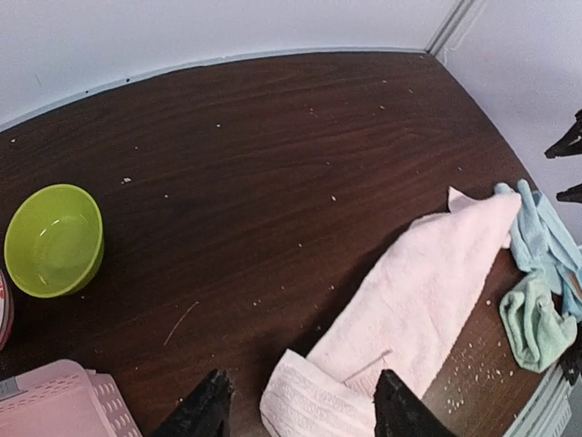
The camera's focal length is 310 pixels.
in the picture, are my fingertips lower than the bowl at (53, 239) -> Yes.
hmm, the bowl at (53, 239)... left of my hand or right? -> Left, I think.
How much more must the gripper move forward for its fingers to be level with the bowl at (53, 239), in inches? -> 6.2 inches.
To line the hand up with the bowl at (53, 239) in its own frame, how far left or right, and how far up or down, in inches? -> It's 10.3 inches to the left and 1.1 inches down in the gripper's frame.
